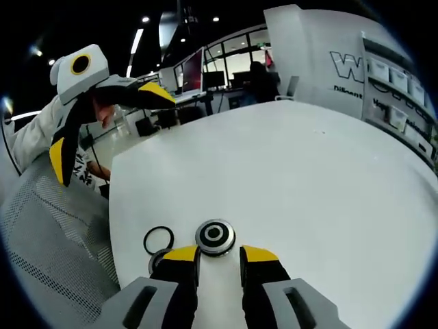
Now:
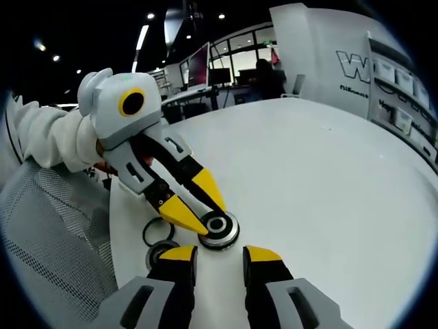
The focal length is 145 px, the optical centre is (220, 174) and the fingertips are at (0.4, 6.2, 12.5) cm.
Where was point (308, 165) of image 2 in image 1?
[302, 170]
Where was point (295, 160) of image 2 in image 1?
[290, 165]
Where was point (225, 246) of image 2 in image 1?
[223, 252]
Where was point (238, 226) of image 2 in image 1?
[234, 234]
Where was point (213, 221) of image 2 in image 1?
[211, 230]
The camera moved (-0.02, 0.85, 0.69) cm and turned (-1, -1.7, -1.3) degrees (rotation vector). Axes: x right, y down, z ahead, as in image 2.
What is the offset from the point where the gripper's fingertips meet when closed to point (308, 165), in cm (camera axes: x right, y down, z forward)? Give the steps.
In image 1: (302, 170)
Lens distortion: too large to triangulate
Depth ≈ 22.5 cm
Right of the camera ≈ 15.7 cm
Down from the camera ≈ -1.7 cm
Offset = (right, down, depth) - fingertips = (15.7, -1.7, 22.5) - (0.4, 6.2, 12.5) = (15.3, -7.9, 10.0) cm
Between the fingers? no
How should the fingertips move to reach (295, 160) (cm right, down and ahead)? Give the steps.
In image 1: (290, 165)
Lens distortion: small
Corrected for the turn = (290, 165) rotated by (1, 1.7, 1.3) degrees = (296, 164)
Shift in y = 164 - 160 = 4 px, too small to triangulate
Depth ≈ 24.3 cm
Right of the camera ≈ 14.0 cm
Down from the camera ≈ -2.7 cm
Offset = (right, down, depth) - fingertips = (14.0, -2.7, 24.3) - (0.4, 6.2, 12.5) = (13.6, -8.9, 11.8) cm
Between the fingers? no
